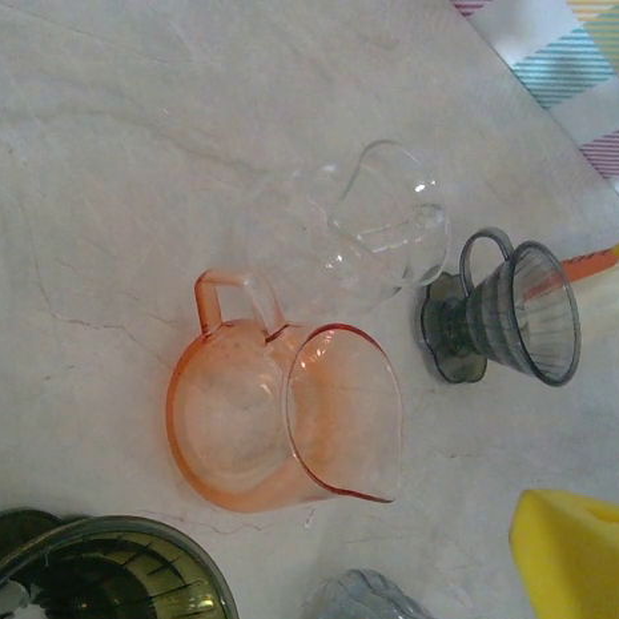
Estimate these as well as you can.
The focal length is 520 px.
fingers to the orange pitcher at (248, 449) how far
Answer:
8 inches.
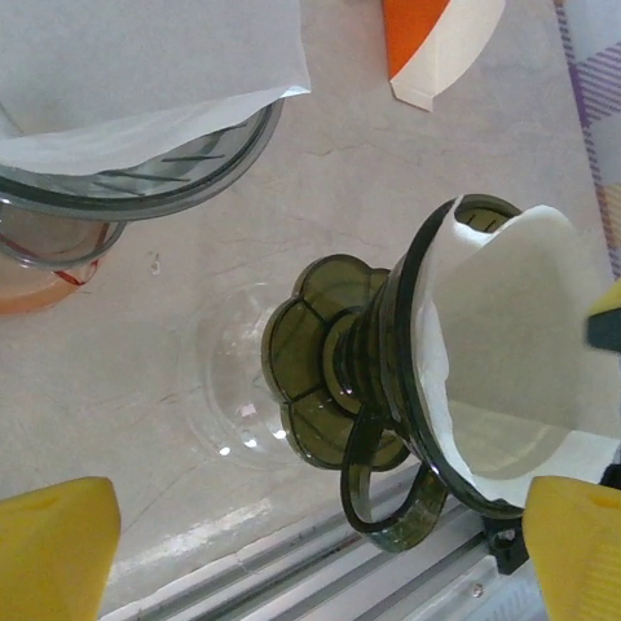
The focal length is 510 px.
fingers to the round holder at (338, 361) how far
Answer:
5 inches.
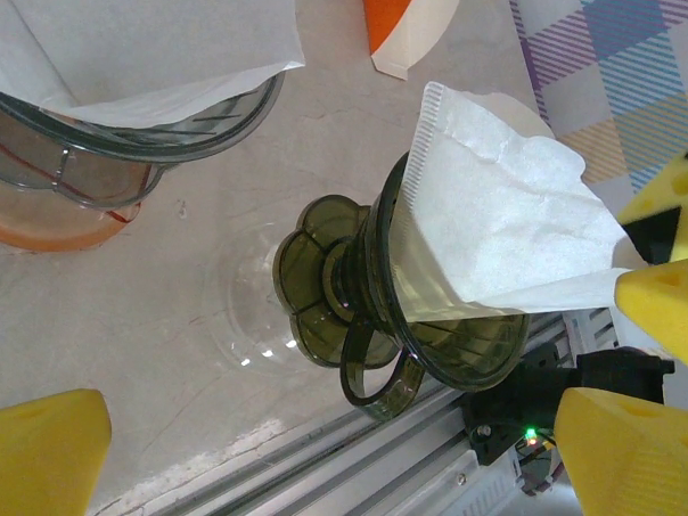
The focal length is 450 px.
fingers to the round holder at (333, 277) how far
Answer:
6 inches.
